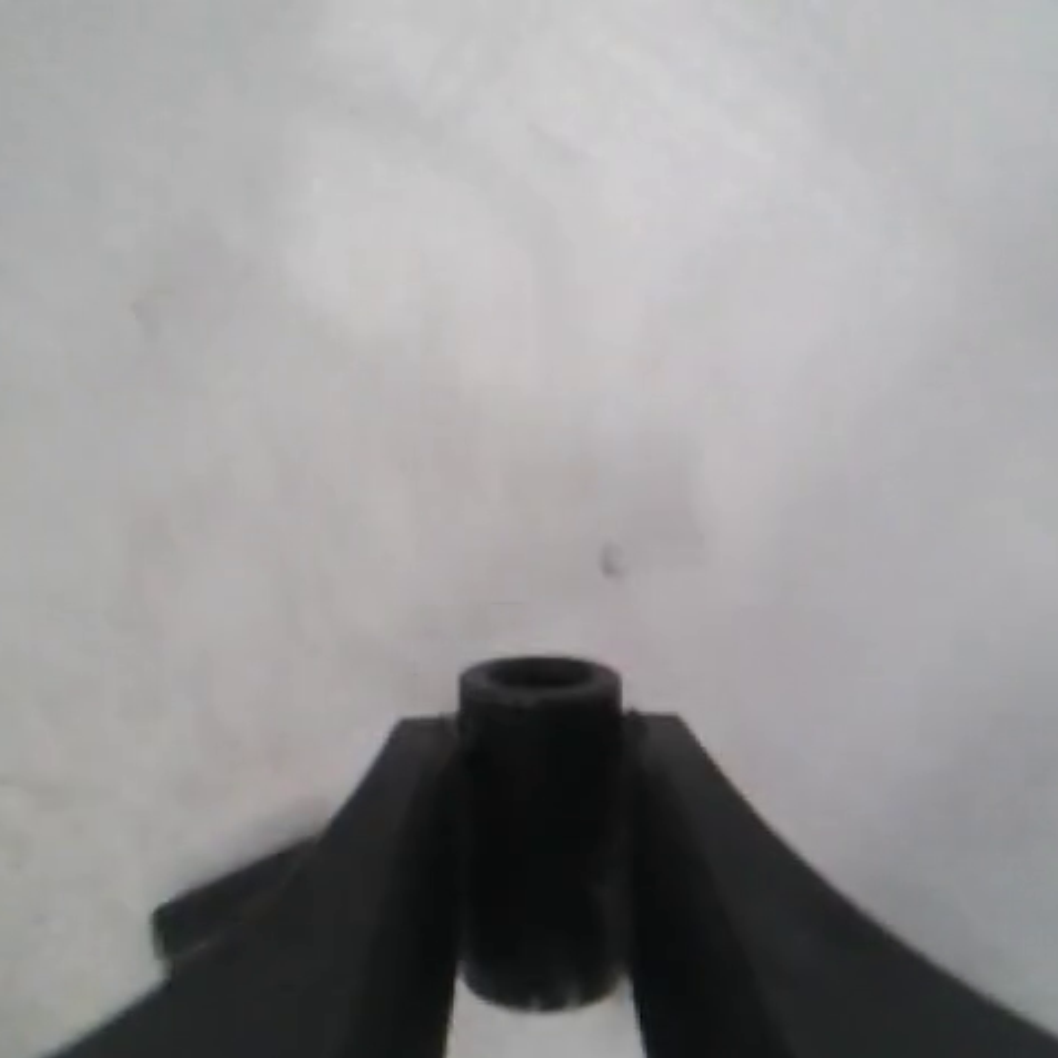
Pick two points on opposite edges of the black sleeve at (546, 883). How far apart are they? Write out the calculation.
Physical size ~ 3.4 cm
Edges: (542, 656), (549, 1009)
Size in pixels = sqrt((549 - 542)**2 + (1009 - 656)**2) = 353 px
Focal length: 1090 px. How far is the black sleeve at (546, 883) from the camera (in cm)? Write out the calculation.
Depth = focal length * physical size / size in pixels = 1090 * 3.4 / 353 = 10.5 cm
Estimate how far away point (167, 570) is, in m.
0.200
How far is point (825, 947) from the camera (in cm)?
7.3
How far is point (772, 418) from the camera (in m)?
0.230
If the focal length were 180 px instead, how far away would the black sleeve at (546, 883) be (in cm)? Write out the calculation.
Depth = focal length * physical size / size in pixels = 180 * 3.4 / 353 = 1.7 cm
